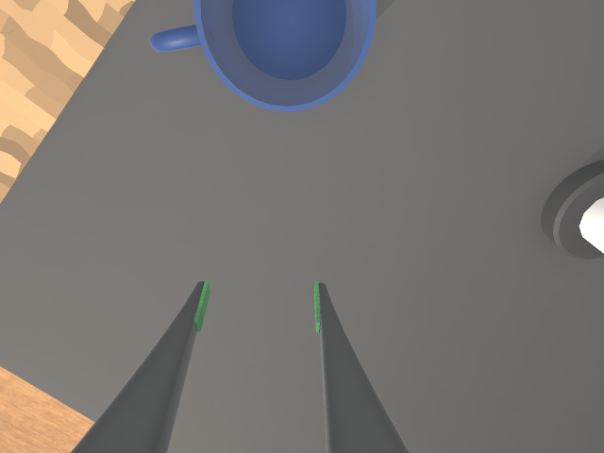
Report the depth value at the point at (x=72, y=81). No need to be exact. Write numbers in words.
twenty-seven centimetres
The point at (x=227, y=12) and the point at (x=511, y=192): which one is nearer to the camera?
the point at (x=227, y=12)
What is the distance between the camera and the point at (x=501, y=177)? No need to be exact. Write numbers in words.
thirty-one centimetres
